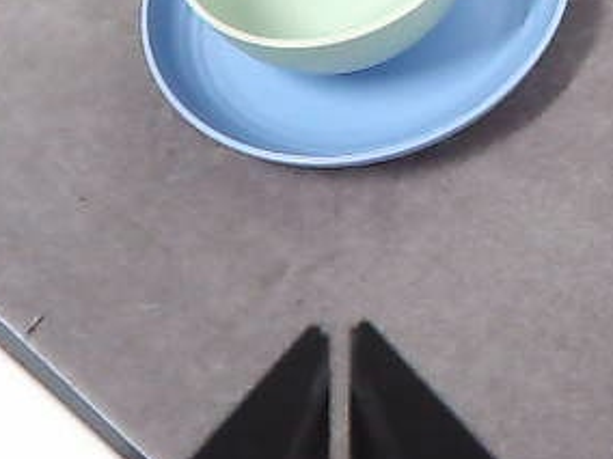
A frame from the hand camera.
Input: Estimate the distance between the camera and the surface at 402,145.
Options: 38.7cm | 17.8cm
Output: 38.7cm
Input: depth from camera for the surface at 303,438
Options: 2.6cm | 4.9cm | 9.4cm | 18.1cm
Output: 9.4cm
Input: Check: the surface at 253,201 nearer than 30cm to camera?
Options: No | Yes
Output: No
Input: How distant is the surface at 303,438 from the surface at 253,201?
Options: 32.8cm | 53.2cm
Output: 32.8cm
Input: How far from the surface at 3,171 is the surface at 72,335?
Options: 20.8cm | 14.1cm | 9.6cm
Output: 9.6cm
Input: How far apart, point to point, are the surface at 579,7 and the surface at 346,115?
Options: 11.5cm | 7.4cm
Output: 11.5cm
